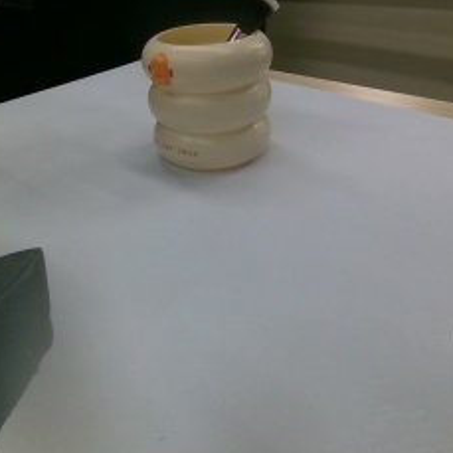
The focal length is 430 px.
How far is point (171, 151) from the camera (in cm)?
35.4
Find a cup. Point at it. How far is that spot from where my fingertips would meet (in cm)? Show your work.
Where the fingertips would meet: pixel (251, 259), depth ≈ 11.2 cm
Cup: pixel (204, 70), depth ≈ 30.4 cm
Ahead = object depth − fingertip depth = 30.4 − 11.2 = 19.2 cm
Right of the fingertips ≈ -1.8 cm
Down from the fingertips ≈ -12.3 cm
Distance = √(ahead² + right² + down²) = √(19.2² + (-1.8)² + (-12.3)²) = 22.9 cm
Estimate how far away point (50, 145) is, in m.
0.430
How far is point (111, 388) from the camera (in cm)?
19.7
